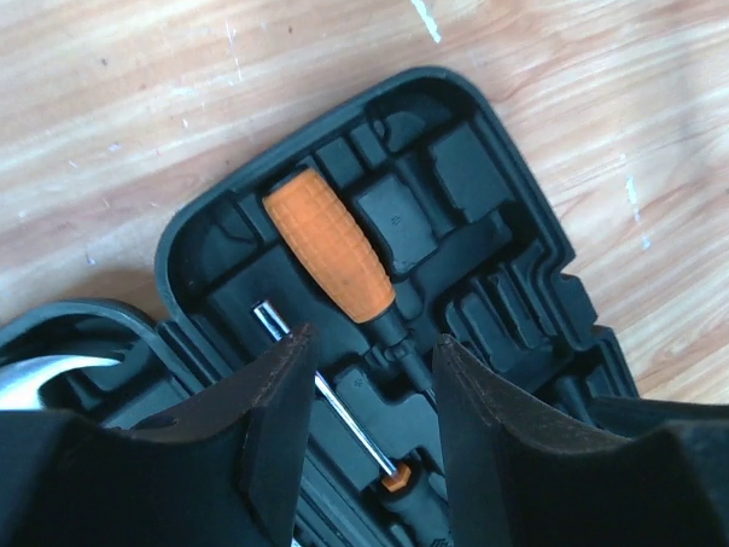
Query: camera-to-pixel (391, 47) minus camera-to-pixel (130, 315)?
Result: ~0.043 meters
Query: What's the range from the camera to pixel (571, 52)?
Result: ~0.227 meters
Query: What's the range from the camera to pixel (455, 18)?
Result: ~0.208 meters
